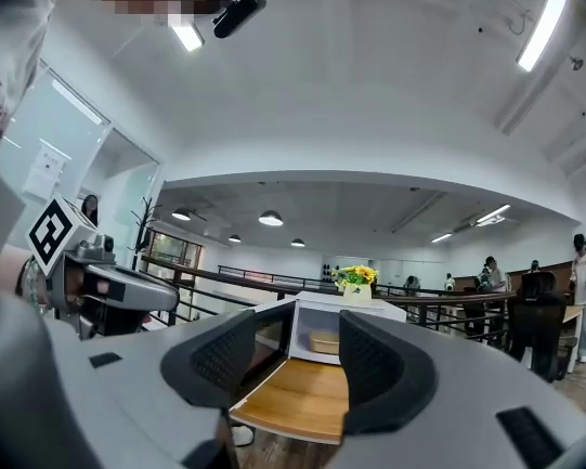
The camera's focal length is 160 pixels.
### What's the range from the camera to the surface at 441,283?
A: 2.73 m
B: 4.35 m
B

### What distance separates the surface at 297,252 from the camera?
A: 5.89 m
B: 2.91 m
A

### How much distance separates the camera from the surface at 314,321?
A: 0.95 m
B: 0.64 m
B

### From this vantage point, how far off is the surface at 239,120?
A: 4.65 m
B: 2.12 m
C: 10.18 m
B

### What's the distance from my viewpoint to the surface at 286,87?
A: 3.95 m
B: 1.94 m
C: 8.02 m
B

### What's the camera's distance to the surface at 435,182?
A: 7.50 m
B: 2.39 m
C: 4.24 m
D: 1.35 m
D

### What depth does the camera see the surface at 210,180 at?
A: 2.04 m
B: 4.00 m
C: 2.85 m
A

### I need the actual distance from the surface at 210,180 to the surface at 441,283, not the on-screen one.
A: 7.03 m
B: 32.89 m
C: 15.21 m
A

